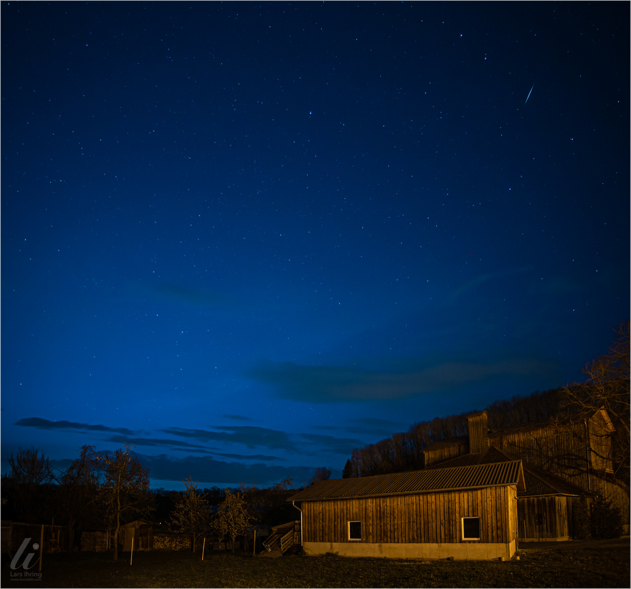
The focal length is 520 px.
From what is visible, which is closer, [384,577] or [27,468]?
[384,577]

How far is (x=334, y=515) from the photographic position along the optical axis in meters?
29.7

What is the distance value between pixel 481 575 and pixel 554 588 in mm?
3242

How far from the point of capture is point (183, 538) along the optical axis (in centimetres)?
5131

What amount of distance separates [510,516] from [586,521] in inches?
460

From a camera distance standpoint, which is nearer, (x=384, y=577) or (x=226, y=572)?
(x=384, y=577)

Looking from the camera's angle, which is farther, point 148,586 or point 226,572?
point 226,572

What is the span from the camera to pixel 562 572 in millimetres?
17031

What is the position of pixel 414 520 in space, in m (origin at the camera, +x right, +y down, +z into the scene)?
(4.90, 11.20, 25.72)

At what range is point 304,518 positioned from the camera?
3144cm

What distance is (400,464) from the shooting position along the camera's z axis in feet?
258

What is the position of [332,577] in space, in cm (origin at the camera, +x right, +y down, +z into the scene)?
(64, 1034, 1889)

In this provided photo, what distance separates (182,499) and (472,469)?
29977mm

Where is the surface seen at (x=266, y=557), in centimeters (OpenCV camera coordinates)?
(-293, 1589, 3127)

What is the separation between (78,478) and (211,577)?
103 ft

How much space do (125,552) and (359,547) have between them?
25711 mm

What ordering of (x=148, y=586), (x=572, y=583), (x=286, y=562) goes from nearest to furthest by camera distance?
(x=572, y=583)
(x=148, y=586)
(x=286, y=562)

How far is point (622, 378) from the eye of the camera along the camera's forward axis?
91.6 feet

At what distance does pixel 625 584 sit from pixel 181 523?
33.4 m

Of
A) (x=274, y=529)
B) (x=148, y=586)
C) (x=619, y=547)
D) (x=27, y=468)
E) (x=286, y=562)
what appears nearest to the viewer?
(x=148, y=586)

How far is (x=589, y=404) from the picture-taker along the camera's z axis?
3119 cm

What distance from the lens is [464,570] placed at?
19062 millimetres

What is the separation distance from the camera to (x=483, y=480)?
78.1 feet
